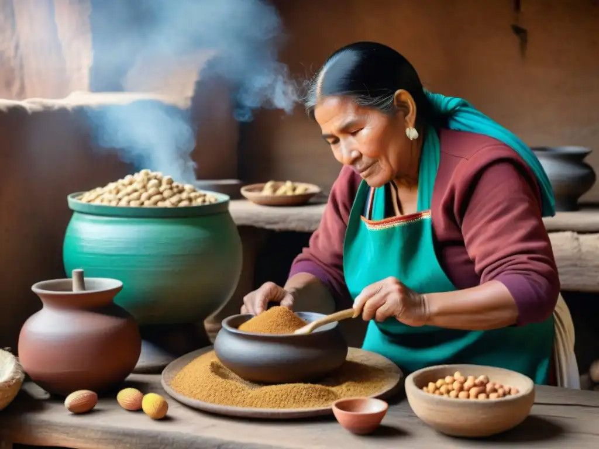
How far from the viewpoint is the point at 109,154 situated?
9.23 feet

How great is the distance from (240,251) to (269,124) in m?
2.46

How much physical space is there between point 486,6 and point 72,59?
2.27 m

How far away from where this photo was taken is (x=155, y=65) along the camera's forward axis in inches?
152

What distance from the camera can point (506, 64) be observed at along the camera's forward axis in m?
4.28

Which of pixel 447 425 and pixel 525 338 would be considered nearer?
pixel 447 425

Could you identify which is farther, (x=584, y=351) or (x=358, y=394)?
(x=584, y=351)

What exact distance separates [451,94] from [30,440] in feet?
10.8

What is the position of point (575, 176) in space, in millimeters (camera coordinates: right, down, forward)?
(1309, -228, 3621)

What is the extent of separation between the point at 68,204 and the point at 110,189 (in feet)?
0.86

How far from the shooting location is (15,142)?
229 centimetres

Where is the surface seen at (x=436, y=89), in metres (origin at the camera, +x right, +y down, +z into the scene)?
(0.78, -0.77, 4.33)

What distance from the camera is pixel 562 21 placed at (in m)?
4.17

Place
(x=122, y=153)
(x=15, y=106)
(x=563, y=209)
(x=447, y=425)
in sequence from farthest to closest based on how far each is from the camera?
(x=563, y=209), (x=122, y=153), (x=15, y=106), (x=447, y=425)

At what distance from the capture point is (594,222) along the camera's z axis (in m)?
3.44

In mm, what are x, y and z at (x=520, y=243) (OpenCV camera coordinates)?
(482, 42, 1671)

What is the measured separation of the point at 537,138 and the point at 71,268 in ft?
9.82

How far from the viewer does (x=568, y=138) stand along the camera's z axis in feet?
14.0

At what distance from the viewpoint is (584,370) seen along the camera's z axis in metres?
4.02

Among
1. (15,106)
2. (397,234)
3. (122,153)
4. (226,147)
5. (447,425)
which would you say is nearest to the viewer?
(447,425)

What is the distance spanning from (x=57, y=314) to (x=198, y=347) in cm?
55

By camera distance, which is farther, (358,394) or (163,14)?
(163,14)

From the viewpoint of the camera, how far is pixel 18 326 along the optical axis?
7.56 ft
